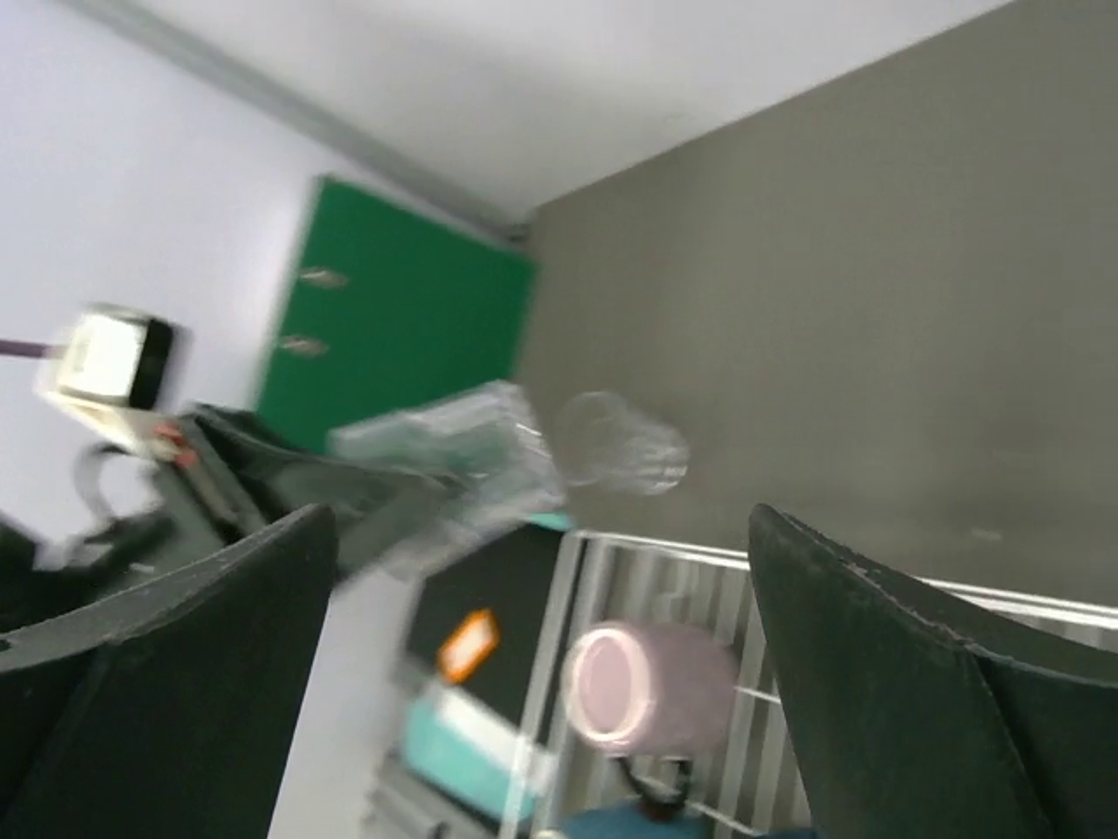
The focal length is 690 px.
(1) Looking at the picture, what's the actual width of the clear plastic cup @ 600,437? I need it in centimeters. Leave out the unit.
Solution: 8.5
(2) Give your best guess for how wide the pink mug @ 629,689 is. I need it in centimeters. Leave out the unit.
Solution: 8.0
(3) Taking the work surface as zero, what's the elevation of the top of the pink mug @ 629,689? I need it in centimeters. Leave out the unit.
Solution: 12.9
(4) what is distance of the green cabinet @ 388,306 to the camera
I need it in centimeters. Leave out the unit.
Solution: 78.0
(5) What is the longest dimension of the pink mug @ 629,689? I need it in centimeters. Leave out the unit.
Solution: 11.7
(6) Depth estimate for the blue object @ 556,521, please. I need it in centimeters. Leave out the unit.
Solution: 71.7
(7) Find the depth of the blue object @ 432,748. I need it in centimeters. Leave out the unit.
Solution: 77.0
